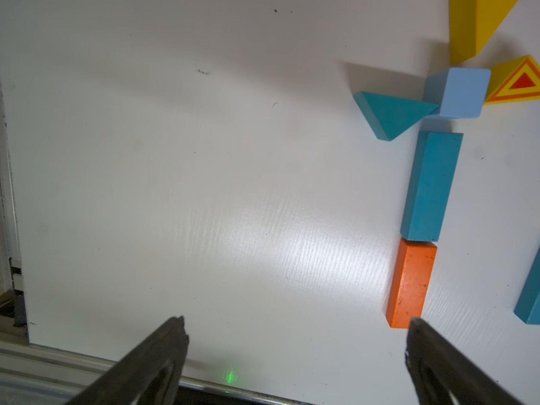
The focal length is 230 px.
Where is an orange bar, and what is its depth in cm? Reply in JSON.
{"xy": [417, 253], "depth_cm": 21.1}
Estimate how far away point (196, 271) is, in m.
0.236
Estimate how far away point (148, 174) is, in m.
0.209
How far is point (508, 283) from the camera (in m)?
0.235
